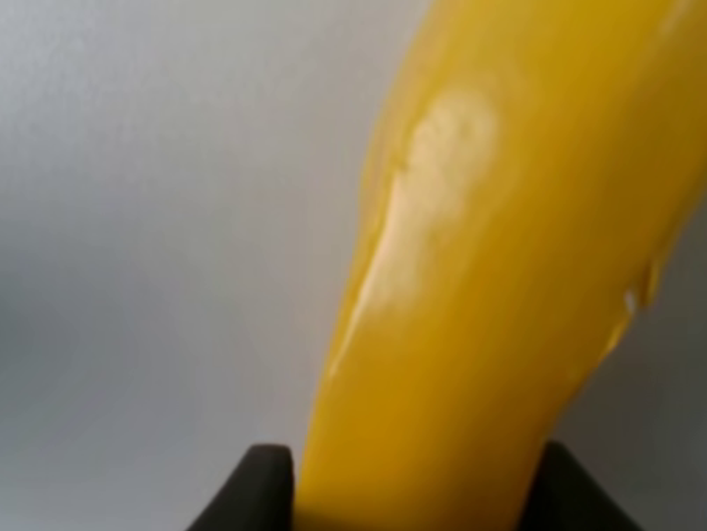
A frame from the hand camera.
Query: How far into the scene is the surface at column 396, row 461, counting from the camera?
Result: 9.4 cm, roughly.
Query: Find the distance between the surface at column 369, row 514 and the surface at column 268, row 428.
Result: Approximately 5.3 cm.
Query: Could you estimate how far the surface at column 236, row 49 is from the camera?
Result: Looks like 12.3 cm.
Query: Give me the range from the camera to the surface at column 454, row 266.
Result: Looks like 8.7 cm.
